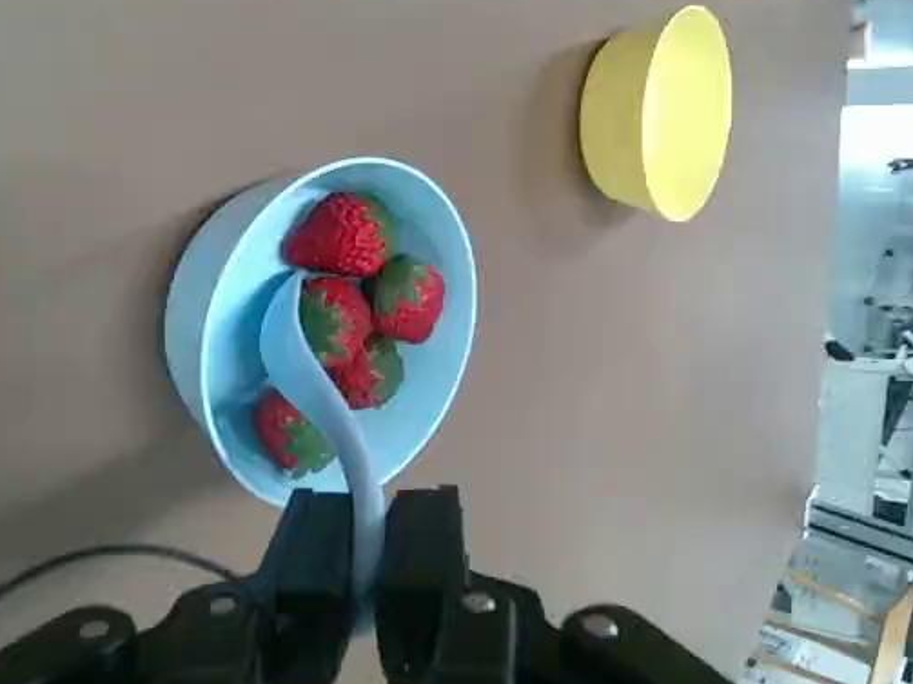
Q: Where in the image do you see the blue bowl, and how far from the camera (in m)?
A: (206, 334), 0.19 m
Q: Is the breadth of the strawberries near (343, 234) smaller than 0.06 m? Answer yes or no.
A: yes
